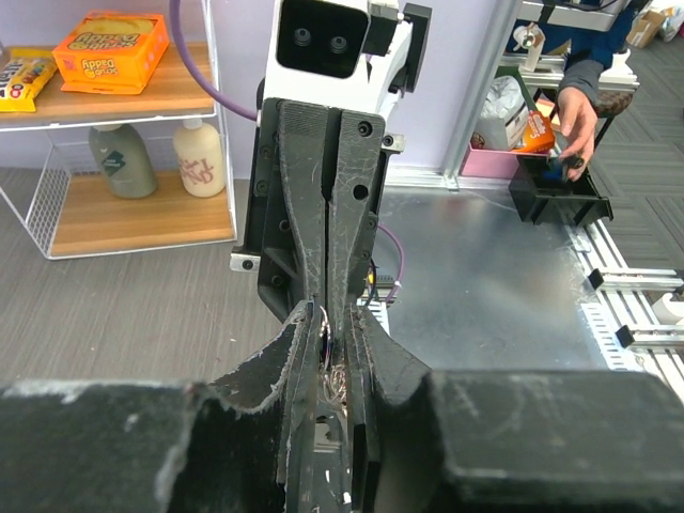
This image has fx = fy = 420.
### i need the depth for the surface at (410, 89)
534 millimeters

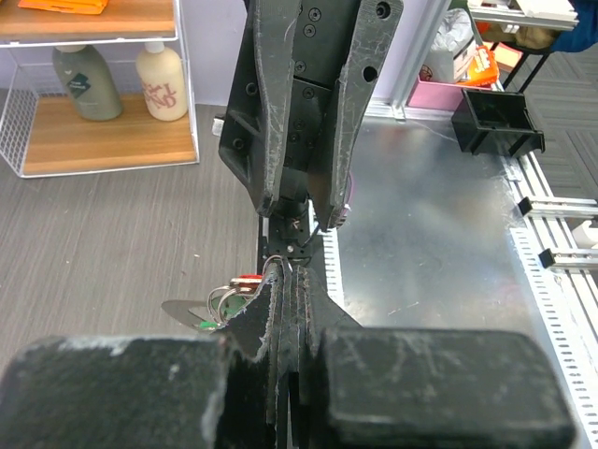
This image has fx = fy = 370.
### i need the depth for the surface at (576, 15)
1082 millimeters

